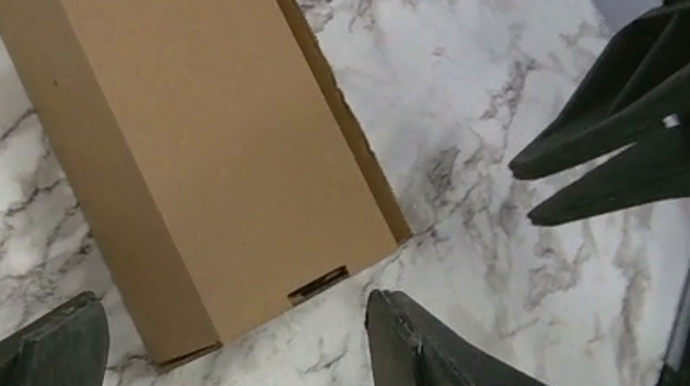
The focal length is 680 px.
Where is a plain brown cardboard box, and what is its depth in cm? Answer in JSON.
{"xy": [222, 170], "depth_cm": 22.8}
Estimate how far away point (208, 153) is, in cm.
22.7
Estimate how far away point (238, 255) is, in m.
0.220
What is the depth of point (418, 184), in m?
0.369
